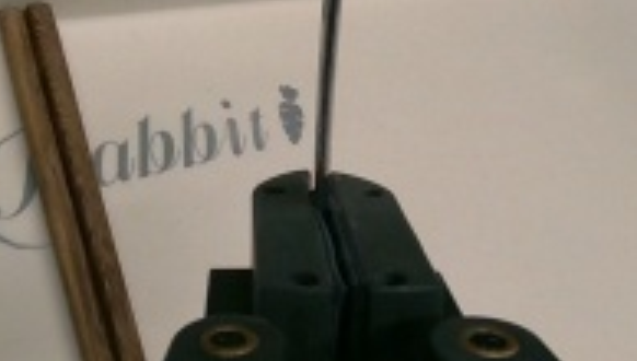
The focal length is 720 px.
In this image, the depth of point x=57, y=260 is roughly 16.1 cm.
The estimated distance from point x=444, y=198 to point x=152, y=277 is 10.5 cm.
From where the picture was taken, point x=234, y=349 is about 7.4 cm away.
